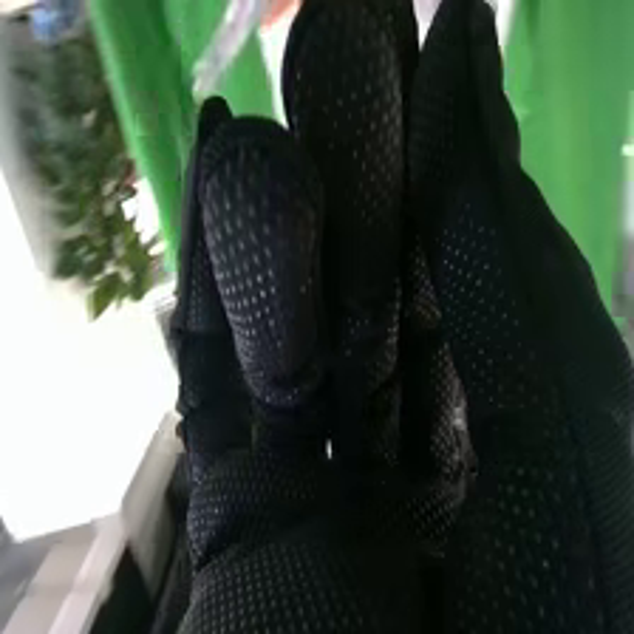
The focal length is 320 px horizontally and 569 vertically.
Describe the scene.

Black, finger-like shapes covered in a dotted mesh texture fill most of the close-up view. Behind them are bright green material and a blurry leafy plant at the upper left. A very bright white area takes up much of the left side.

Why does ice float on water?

Ice floats because it is less dense than liquid water.

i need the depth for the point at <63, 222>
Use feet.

7 feet

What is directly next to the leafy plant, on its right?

The green material

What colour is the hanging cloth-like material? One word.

Green

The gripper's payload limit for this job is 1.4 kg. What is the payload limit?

The payload limit is 1.4 kg.

